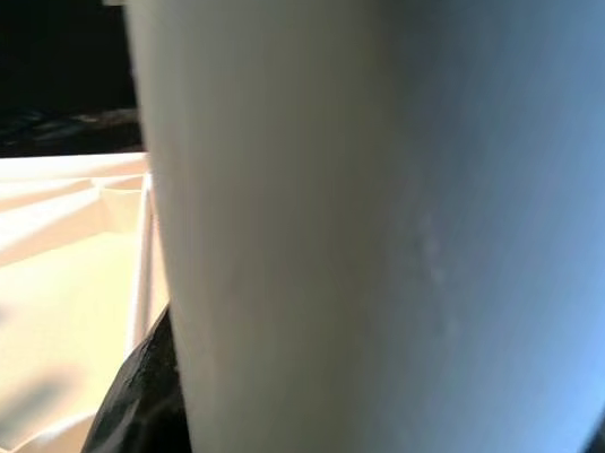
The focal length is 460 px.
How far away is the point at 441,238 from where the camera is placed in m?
0.050

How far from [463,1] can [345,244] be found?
2.6 centimetres

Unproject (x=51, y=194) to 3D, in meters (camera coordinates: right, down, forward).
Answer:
(-0.171, -0.022, 0.303)

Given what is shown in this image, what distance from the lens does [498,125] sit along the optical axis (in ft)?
0.152

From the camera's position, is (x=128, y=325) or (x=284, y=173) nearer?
(x=284, y=173)

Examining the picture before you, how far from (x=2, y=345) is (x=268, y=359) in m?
0.209

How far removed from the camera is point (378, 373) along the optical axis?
0.184ft

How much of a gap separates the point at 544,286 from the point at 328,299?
2.5 centimetres

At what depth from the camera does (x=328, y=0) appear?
1.71 inches

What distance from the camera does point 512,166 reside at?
0.157 ft

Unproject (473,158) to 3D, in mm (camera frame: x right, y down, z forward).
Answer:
(18, -7, 47)

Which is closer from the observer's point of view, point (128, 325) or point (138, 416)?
point (138, 416)

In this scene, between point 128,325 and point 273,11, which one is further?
point 128,325

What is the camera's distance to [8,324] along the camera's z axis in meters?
0.223

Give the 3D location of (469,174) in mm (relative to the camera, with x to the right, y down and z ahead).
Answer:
(17, -5, 48)

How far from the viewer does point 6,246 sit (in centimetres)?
26.3

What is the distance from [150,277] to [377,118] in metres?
0.225

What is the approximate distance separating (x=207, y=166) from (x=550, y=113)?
0.038 m

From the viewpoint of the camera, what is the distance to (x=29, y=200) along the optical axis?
0.300 m

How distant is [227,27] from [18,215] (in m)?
0.302

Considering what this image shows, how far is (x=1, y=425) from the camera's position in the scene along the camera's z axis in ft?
0.548
